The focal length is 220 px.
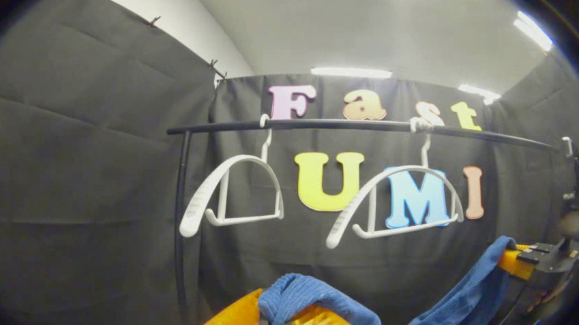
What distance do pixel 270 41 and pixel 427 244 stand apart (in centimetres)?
317.1

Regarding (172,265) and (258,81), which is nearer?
(172,265)

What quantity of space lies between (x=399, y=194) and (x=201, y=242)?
93.8cm

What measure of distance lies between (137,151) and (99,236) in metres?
0.434

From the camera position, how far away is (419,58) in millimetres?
2243

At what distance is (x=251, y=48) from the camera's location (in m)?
2.863

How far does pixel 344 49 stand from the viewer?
2.614m

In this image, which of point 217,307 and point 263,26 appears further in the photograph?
point 263,26

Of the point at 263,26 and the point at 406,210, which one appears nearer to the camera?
the point at 406,210

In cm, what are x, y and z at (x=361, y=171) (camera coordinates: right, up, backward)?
(32.7, -4.1, -94.5)

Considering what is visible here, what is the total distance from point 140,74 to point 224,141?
622 mm

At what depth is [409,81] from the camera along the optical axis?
1128 millimetres

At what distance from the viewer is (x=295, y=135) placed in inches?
43.99

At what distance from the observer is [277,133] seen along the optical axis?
1.147m

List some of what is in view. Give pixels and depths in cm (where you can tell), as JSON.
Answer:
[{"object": "hangers", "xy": [392, 202]}, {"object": "blue cloth", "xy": [310, 293], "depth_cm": 10.3}]

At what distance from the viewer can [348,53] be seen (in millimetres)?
2679

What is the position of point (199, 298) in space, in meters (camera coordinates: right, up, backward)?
(-0.421, -0.741, -0.792)

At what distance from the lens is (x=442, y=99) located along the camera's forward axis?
1.017 meters
